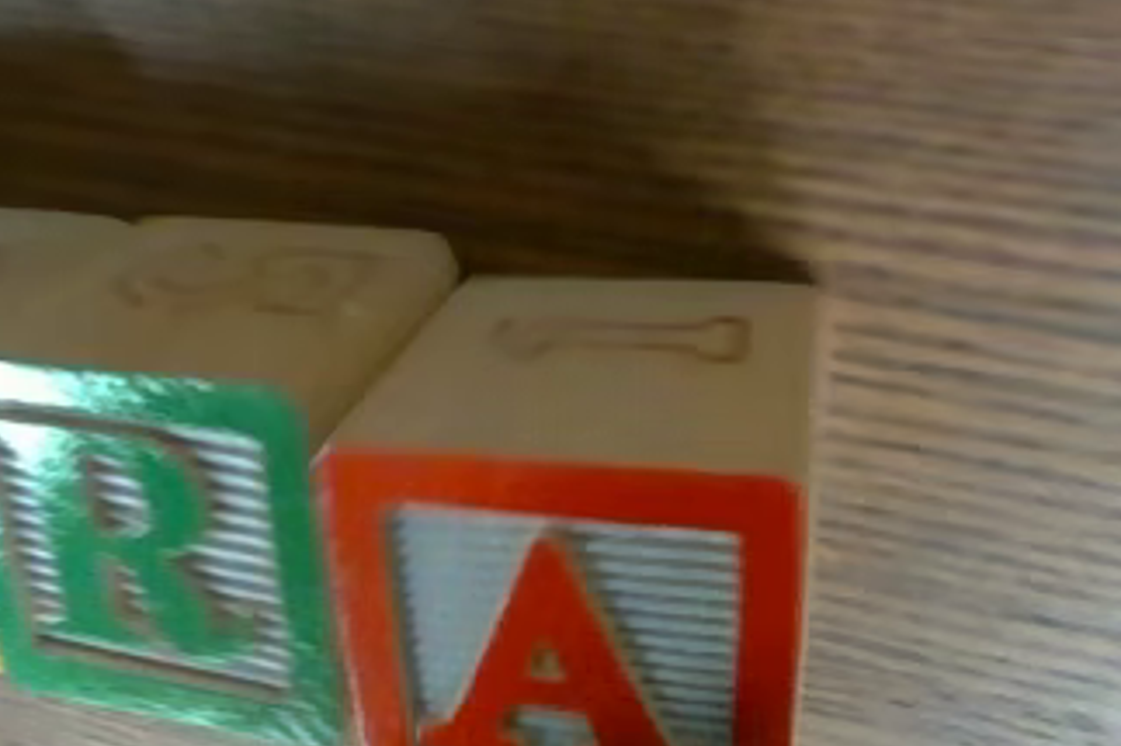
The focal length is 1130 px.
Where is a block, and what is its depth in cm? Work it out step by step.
Pixel: (563, 470)
Edges: (335, 552), (799, 571)
Size in the image = √((799 - 335)² + (571 - 552)²) = 464 px
True size ≈ 2.9 cm
Depth = focal length × true size / size in the image = 1130 × 2.9 / 464 = 7.1 cm
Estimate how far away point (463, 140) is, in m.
0.091
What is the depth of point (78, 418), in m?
0.076
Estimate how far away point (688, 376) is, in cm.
7.5
